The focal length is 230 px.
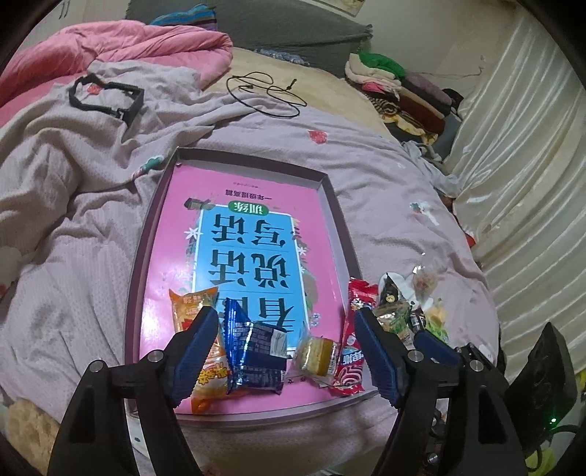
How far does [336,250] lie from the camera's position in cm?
28.2

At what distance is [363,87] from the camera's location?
1282 millimetres

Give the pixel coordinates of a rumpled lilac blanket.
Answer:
(73, 190)

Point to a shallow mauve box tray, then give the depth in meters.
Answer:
(335, 205), 0.303 meters

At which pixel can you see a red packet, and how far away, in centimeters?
[353,352], 18.7 centimeters

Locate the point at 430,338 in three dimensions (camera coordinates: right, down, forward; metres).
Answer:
(0.128, 0.079, 0.162)

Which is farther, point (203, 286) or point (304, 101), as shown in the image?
point (304, 101)

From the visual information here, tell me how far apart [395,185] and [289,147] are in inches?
10.25

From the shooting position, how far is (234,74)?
654 mm

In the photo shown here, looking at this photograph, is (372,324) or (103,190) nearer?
(372,324)

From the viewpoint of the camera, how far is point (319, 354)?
18.0 cm

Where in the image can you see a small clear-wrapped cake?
(317, 353)

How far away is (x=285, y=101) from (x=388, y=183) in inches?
15.66

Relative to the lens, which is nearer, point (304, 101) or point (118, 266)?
point (118, 266)

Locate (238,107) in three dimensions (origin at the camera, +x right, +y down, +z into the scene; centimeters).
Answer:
(-11.0, -31.4, 41.6)

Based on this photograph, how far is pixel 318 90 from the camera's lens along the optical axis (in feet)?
2.747

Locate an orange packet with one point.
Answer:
[192, 311]

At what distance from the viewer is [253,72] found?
72.3cm

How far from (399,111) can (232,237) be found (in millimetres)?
1750

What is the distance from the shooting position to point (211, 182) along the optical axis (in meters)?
0.271

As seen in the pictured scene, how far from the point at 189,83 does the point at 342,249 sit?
0.510 m

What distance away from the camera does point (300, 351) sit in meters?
0.184

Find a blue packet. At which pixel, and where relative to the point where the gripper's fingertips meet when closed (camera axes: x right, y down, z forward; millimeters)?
[253,352], offset (-24, 37, 16)
